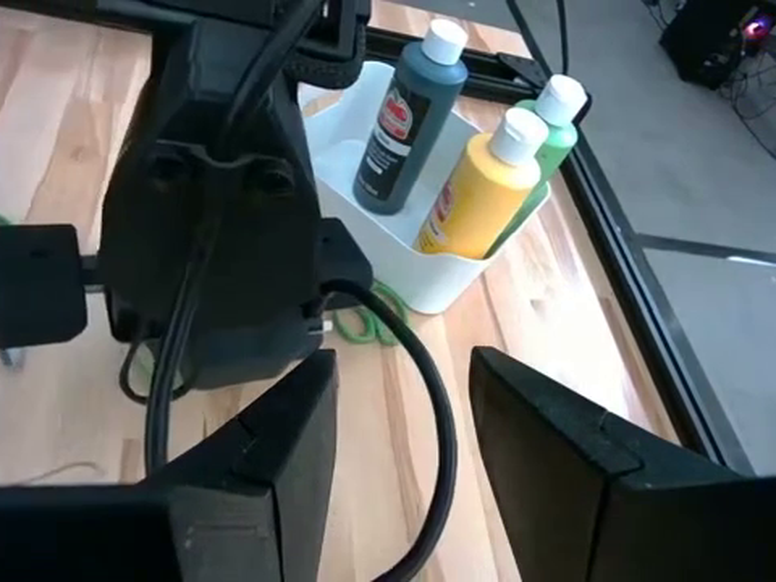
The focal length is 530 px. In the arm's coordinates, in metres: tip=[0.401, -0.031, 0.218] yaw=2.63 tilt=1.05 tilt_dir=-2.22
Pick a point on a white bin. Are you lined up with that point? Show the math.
White bin: at (440, 277)
Going straight down, the gripper lands: below the picture
Error right in the picture ~ 0.085 m
Error up in the picture ~ 0.188 m
Picture right, in the arm's axes = (cos(yaw), sin(yaw)) = (cos(2.63), sin(2.63)) = (-0.872, 0.490)
Picture up, in the arm's axes = (-sin(yaw), cos(yaw)) = (-0.490, -0.872)
Move = error right * picture right + error up * picture up = 0.085 * (-0.872, 0.490) + 0.188 * (-0.490, -0.872) = (-0.166, -0.122) m
Goal = tip + move = (0.401, -0.031) + (-0.166, -0.122) = (0.235, -0.153) m
Distance to move = sqrt((-0.166)**2 + (-0.122)**2) = 0.206 m
Lined up (within 0.02 m)? 0.206 >= 0.02, so no
